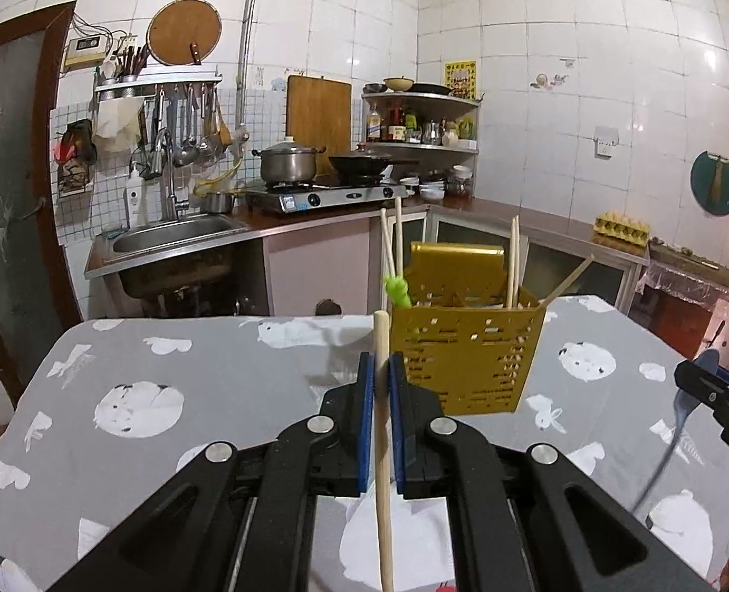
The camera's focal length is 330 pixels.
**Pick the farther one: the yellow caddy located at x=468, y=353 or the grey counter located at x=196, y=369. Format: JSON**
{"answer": "grey counter"}

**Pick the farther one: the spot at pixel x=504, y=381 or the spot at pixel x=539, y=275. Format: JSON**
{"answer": "spot at pixel x=539, y=275"}

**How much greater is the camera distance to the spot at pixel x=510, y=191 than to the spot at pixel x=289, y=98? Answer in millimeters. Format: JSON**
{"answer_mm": 353}

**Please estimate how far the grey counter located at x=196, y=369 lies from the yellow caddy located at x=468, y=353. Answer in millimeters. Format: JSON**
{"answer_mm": 322}

